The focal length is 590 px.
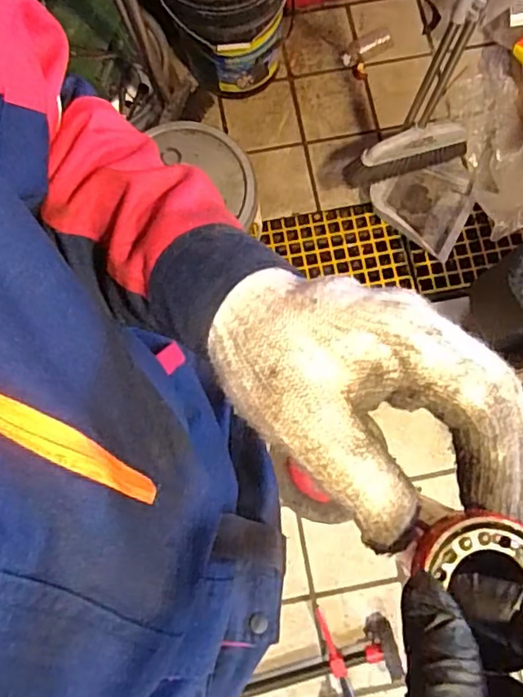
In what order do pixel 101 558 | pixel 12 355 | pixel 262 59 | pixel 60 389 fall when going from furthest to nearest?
pixel 262 59
pixel 101 558
pixel 60 389
pixel 12 355

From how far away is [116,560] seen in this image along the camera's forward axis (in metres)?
0.294

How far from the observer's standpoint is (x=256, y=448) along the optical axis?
57.6 centimetres

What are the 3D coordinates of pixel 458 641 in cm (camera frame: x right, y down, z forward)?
(6.5, 9.4, 20.5)

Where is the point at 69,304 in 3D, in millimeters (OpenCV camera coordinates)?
(-85, -22, 266)

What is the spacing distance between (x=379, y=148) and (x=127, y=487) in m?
1.145

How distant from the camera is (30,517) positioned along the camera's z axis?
0.260 metres

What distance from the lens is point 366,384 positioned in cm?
25.5

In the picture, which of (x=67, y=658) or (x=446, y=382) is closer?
(x=446, y=382)

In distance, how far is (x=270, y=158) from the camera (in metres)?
1.652

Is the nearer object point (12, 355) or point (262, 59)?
point (12, 355)

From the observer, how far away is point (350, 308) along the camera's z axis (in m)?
0.260

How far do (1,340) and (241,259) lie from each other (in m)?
0.119

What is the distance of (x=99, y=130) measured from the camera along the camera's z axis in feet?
1.198

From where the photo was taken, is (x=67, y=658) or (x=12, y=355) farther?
(x=67, y=658)

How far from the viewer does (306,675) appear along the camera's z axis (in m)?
1.412

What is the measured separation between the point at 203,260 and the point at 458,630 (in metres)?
0.189

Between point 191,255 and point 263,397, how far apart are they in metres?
0.087

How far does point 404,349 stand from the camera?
0.247m

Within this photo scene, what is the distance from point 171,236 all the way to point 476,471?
18.4 centimetres

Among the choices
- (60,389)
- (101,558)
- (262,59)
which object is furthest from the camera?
(262,59)

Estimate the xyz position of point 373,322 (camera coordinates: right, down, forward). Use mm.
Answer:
(48, -13, 252)

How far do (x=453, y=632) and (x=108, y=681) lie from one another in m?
0.194
